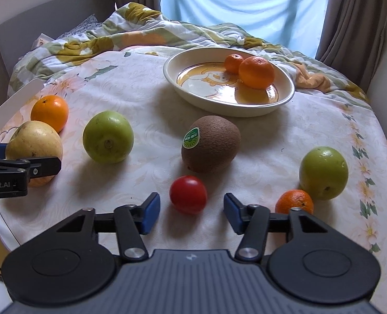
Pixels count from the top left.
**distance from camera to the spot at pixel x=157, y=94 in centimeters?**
26.6

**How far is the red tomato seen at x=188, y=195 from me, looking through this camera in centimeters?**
13.0

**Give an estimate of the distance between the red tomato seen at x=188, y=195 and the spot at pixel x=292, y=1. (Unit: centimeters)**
151.5

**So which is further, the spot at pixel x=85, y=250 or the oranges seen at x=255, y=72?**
oranges seen at x=255, y=72

